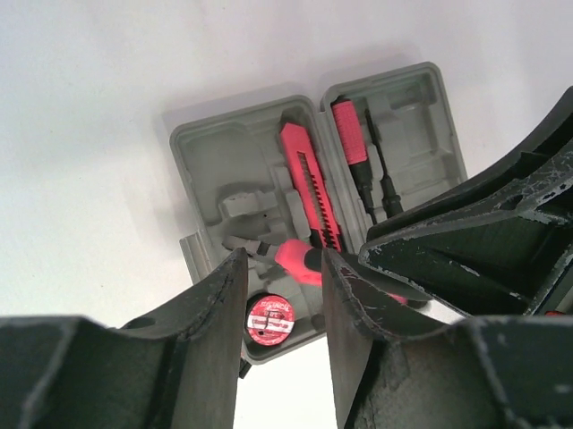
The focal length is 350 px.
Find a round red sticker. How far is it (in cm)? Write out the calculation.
Location: (271, 315)
Endpoints: (252, 338), (288, 302)
Size in the image = sqrt((288 - 252)**2 + (338 - 302)**2) = 51 px
Actual size ~ 4.1 cm
Distance = focal length * actual size / size in the image = 350 * 4.1 / 51 = 28.1 cm
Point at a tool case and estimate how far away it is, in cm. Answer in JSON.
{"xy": [229, 156], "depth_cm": 29.0}
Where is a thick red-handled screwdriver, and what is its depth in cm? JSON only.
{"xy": [346, 121], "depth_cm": 29.6}
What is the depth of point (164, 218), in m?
0.283
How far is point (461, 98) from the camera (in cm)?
35.3
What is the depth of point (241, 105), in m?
0.296
